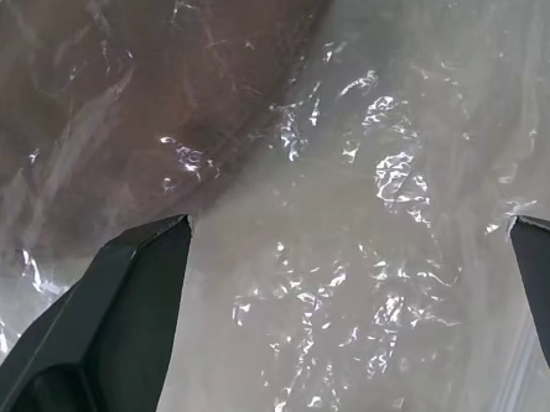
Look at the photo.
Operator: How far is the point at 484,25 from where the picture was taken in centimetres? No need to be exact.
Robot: 13
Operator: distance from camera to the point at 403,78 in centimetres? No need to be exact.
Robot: 13
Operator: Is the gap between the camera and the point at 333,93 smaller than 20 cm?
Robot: Yes.
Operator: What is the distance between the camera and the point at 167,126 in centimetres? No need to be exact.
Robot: 12
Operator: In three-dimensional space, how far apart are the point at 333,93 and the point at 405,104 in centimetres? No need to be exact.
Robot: 2
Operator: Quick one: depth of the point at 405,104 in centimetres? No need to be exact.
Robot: 13
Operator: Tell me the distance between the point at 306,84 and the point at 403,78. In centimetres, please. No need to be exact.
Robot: 3
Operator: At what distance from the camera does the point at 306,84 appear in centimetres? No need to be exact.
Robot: 13
